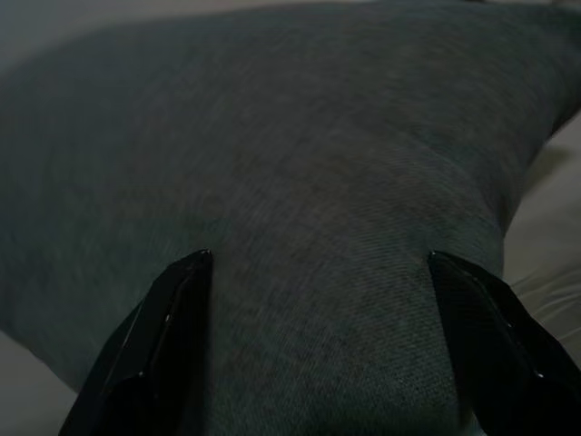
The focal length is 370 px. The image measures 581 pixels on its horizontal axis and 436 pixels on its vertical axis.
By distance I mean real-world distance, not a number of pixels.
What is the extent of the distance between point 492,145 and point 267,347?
0.348 ft

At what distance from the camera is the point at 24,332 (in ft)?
0.43

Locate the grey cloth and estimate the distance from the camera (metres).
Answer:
[309,209], 0.112 metres

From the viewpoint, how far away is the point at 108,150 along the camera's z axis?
139 millimetres

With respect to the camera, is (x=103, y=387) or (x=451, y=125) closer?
(x=103, y=387)

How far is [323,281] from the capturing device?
0.10 m

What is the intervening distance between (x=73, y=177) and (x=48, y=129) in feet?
0.12

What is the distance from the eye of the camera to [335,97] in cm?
13.3

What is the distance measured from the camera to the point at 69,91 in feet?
0.57

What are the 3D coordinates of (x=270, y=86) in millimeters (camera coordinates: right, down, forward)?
(-8, -47, 138)

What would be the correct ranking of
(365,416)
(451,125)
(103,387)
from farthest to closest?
(451,125) > (365,416) > (103,387)

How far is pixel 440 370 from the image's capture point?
0.299ft

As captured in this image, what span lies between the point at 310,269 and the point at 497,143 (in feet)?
0.29

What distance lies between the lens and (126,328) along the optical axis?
78 mm

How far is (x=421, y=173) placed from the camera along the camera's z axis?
0.392 feet

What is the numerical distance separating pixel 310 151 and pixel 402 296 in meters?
0.05

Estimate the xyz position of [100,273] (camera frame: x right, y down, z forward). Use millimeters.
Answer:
(-63, 20, 120)

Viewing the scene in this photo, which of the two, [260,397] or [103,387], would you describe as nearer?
[103,387]
